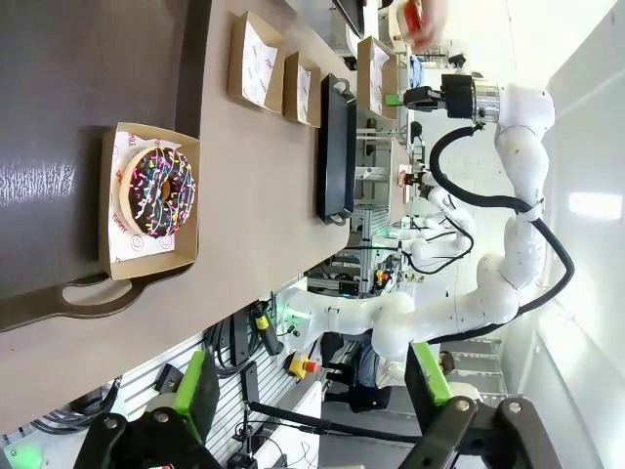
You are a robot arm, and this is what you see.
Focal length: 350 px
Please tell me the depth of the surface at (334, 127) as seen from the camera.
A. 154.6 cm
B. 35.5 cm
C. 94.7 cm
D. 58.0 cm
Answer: C
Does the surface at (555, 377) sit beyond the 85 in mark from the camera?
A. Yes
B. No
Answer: A
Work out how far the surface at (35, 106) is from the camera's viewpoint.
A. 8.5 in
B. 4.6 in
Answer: A
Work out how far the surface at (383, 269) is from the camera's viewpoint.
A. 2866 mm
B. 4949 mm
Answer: A
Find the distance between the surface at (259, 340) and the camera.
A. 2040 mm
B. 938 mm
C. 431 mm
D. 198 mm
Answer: B
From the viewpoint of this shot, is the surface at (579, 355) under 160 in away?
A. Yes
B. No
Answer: A
